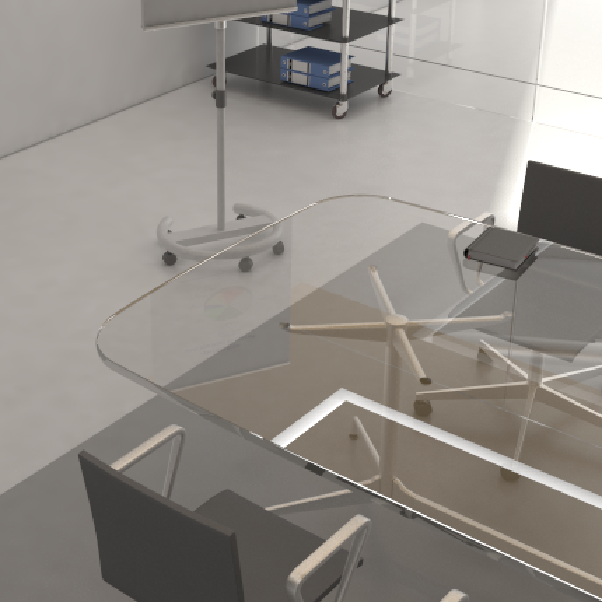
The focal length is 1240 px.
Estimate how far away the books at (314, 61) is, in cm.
694.3
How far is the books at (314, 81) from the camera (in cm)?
697.1
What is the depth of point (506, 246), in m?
3.651
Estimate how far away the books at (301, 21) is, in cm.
694.6
